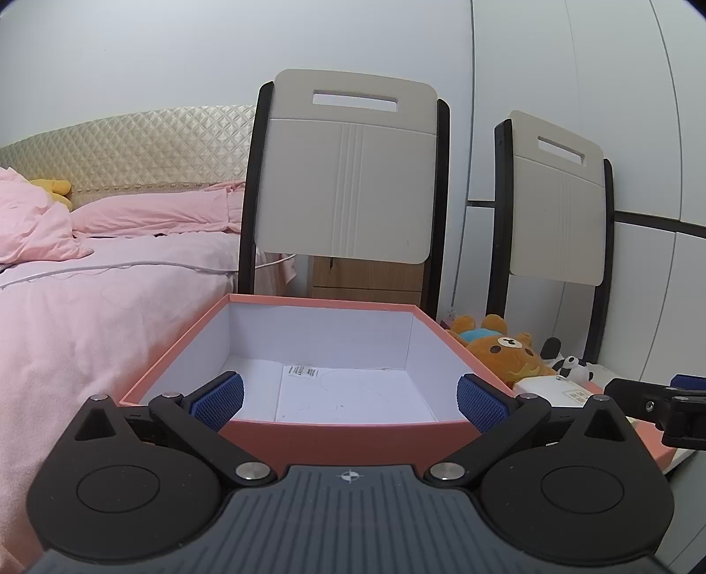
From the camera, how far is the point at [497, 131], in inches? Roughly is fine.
21 in.
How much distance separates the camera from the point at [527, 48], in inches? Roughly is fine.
33 in.
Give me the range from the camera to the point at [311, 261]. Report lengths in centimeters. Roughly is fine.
98 cm.
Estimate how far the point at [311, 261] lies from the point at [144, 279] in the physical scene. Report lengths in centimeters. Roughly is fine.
67 cm.
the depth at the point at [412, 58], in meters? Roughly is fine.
1.23 m.
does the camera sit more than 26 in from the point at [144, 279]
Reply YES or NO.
NO.
